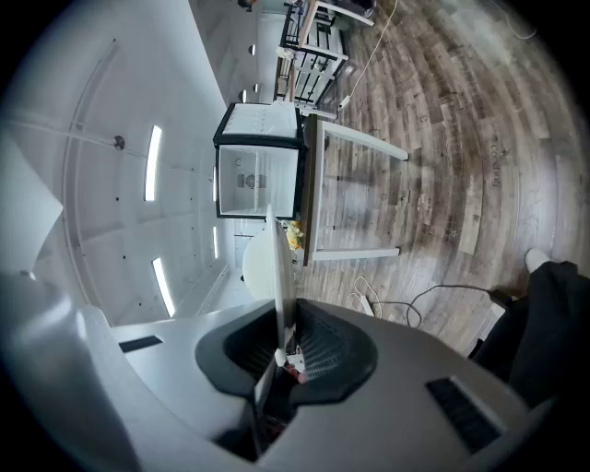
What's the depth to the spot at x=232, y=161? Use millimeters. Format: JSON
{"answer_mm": 808}
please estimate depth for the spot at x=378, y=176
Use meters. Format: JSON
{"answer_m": 1.134}
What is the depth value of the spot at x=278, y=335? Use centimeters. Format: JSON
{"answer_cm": 9.1}
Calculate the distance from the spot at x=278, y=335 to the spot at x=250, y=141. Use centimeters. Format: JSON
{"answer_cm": 77.5}
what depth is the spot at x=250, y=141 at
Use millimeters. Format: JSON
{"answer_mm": 608}
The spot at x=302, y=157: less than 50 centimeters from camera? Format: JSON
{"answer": false}
